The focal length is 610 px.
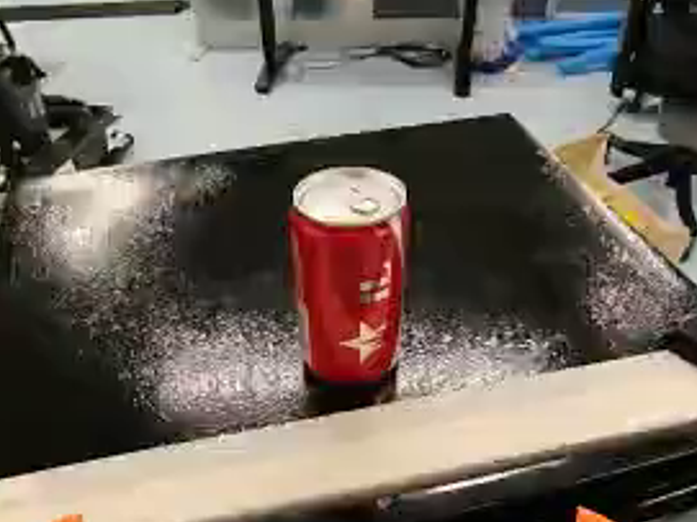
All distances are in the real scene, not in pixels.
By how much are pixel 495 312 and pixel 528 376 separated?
6.1 cm

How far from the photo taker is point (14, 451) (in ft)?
0.98

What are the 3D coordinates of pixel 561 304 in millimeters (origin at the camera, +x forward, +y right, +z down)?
(404, 137, 30)

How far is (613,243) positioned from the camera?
18.15 inches

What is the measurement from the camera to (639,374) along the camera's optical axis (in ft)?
1.14

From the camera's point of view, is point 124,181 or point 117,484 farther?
point 124,181

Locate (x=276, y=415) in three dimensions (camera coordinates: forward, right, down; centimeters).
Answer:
(32.1, -3.8, 8.3)

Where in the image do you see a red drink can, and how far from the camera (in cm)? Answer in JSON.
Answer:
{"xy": [351, 289], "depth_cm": 30.4}

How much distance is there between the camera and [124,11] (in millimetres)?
4189

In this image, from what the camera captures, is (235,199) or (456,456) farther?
(235,199)

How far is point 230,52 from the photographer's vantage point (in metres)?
3.48

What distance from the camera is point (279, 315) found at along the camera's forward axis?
0.39 meters

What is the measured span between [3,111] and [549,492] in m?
2.29

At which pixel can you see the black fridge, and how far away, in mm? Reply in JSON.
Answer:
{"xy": [168, 304], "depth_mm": 401}

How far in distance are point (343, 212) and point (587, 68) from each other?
3068 millimetres

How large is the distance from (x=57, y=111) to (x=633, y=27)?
1906 millimetres

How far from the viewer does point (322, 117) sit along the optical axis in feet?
9.07

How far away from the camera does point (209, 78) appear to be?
10.434 feet

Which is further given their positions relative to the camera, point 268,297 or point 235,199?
point 235,199
